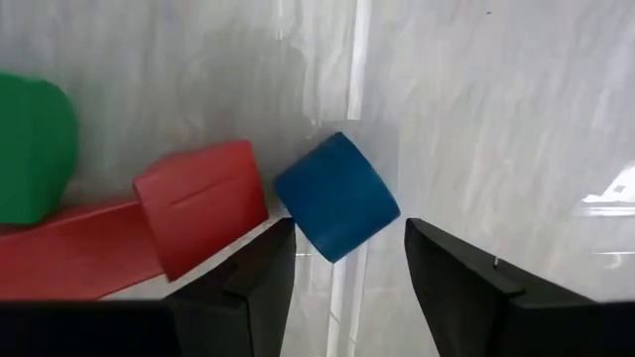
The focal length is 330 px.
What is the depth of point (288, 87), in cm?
11.1
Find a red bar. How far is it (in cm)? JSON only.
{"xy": [60, 263], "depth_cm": 9.6}
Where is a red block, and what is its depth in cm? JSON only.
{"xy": [203, 202], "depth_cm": 9.9}
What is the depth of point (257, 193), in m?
0.111
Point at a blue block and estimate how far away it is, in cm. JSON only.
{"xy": [337, 207], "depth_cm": 10.0}
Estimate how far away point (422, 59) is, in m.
0.117
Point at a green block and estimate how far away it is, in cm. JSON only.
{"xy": [36, 149], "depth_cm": 8.3}
